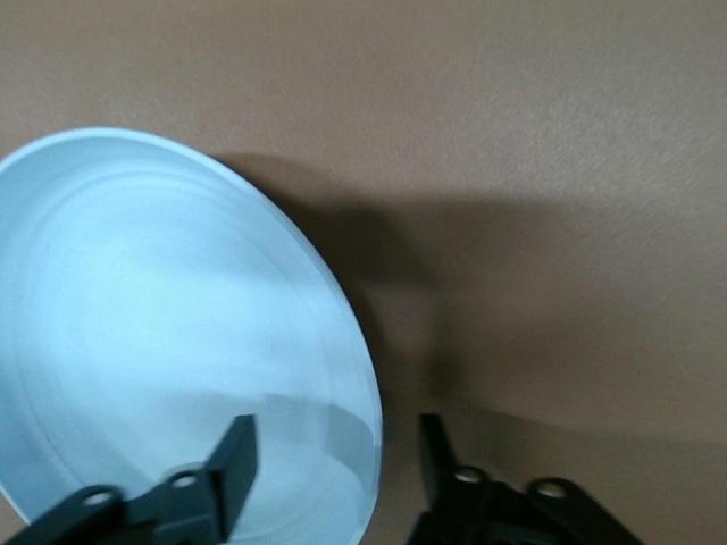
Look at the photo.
> How far away does point [590, 207] sit from the point where this was shot?
(A) 1.6 inches
(B) 5.6 inches
(C) 3.0 inches
(D) 10.3 inches
(B)
> Estimate depth: point [8, 394].
(A) 26.0 inches
(B) 4.4 inches
(C) 14.4 inches
(D) 8.0 inches
(D)
> Give an estimate of the distance between point [440, 195] and point [65, 50].
(A) 6.8 inches
(B) 3.2 inches
(C) 14.3 inches
(A)
> If I'm looking through this camera, how far away is point [35, 23]?
(A) 7.4 inches
(B) 12.6 inches
(A)
> Which is closest to the camera between point [136, 68] and point [444, 460]?
(A) point [444, 460]
(B) point [136, 68]
(A)
> From this vantage point, how far off is point [440, 195]?
(A) 25.1 inches
(B) 12.3 inches
(C) 6.0 inches
(C)
> From the viewpoint of this shot, is point [65, 50] under 20 inches away?
(A) Yes
(B) No
(A)
> Next, the distance between point [444, 460] and point [35, 23].
(A) 4.3 inches
(B) 9.4 inches
(B)
